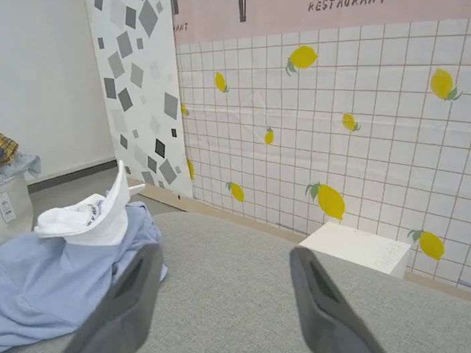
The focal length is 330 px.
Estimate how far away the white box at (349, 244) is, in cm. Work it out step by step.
True span ≈ 23.2 cm
Opposite edges: (311, 234), (407, 261)
Apparent span = √((407 − 311)² + (261 − 234)²) = 100 px
Depth = focal length × true span / apparent span = 330 × 23.2 / 100 = 76.6 cm
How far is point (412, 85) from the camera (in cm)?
68.1
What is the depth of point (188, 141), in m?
1.230
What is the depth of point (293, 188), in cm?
98.6
